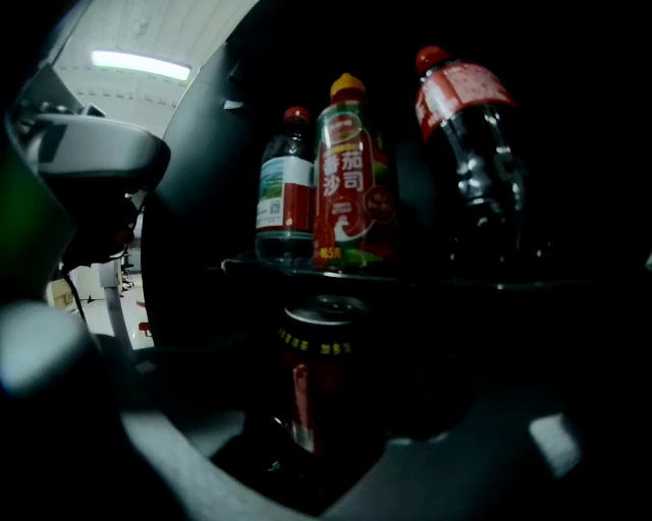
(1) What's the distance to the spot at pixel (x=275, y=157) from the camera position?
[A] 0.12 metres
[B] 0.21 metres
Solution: [A]
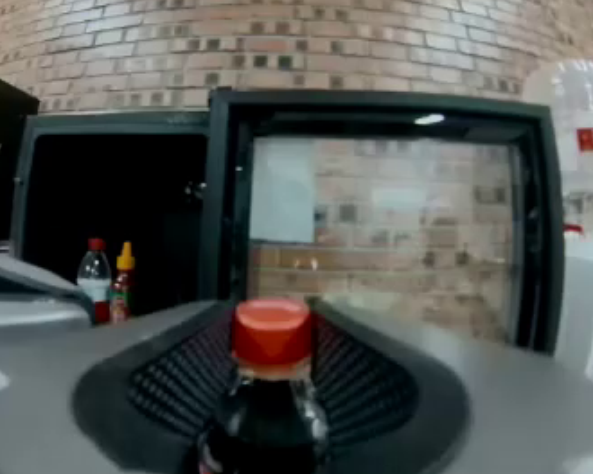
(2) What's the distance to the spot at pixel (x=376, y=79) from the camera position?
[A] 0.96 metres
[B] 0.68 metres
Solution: [B]
